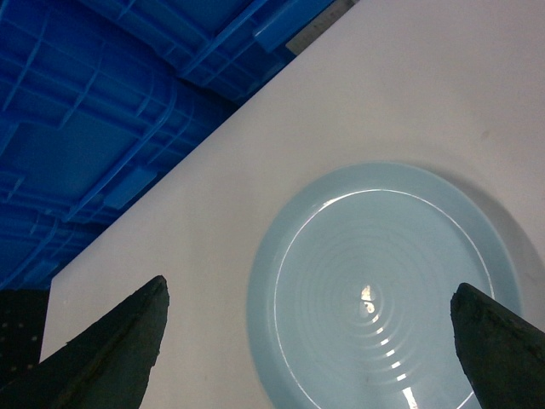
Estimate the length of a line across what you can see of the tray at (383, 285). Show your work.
Actual size ≈ 19.7 cm
Endpoints: (249, 285), (516, 285)
Size in the image = 516 − 249 = 267 px
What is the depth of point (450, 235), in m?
0.207
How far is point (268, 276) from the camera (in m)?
0.293
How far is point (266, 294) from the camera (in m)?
0.290
